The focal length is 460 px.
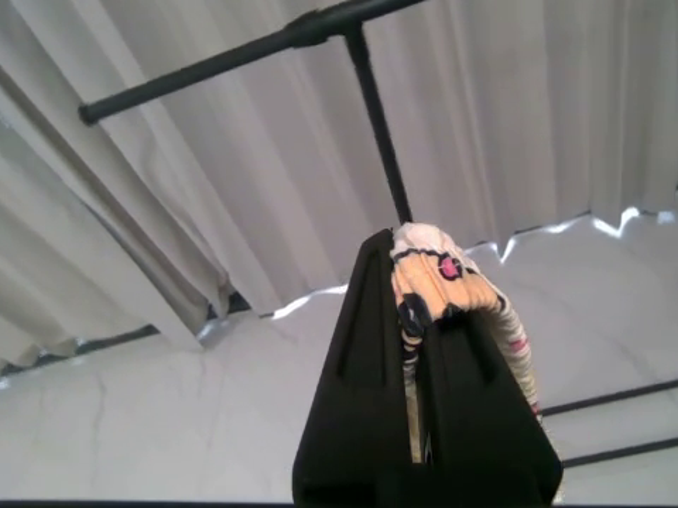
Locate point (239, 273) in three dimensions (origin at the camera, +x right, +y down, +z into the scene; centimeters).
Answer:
(-36.3, 7.1, 171.7)

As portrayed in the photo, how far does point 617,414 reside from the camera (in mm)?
1158

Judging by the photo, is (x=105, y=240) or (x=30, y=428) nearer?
(x=105, y=240)

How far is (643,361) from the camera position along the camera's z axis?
1.239m

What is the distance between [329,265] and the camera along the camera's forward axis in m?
1.779

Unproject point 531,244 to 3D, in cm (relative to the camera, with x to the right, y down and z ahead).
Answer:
(71.6, -3.3, 168.0)

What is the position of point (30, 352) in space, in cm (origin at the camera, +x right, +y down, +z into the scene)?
(-134.0, 42.8, 204.5)

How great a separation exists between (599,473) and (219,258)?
130.7 centimetres

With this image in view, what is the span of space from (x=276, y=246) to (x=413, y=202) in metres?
0.522

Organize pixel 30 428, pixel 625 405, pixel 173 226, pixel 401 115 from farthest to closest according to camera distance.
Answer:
pixel 30 428 → pixel 173 226 → pixel 401 115 → pixel 625 405

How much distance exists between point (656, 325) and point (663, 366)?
0.459 ft

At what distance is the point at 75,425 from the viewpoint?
177.7 centimetres

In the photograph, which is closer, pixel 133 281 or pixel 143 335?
pixel 133 281

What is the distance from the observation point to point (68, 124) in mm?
1320

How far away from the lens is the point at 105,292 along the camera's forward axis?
1.828 meters

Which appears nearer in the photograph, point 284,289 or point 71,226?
point 71,226

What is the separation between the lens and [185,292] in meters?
1.806

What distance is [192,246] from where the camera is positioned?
1708mm

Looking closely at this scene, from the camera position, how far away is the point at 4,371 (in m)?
2.151

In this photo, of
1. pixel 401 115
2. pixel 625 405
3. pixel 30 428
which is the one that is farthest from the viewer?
pixel 30 428

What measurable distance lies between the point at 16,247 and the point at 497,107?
170.9cm

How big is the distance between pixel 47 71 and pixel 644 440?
179.6 centimetres

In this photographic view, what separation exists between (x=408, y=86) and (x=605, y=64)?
56.5cm
